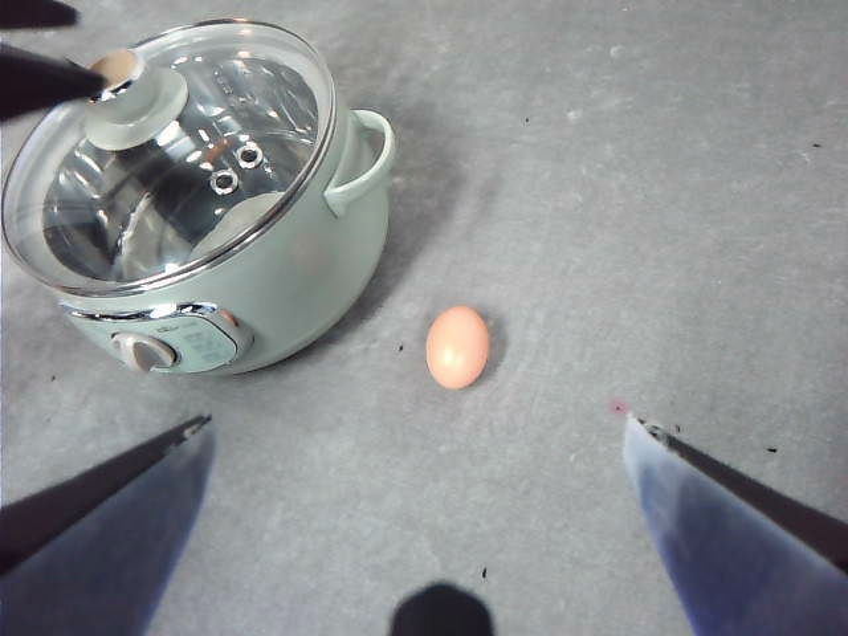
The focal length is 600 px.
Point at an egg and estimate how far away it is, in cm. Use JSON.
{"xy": [456, 347], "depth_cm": 39.1}
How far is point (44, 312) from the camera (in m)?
0.53
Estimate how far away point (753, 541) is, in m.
0.09
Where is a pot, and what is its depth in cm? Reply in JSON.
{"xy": [265, 285], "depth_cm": 36.9}
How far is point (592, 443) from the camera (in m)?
0.38
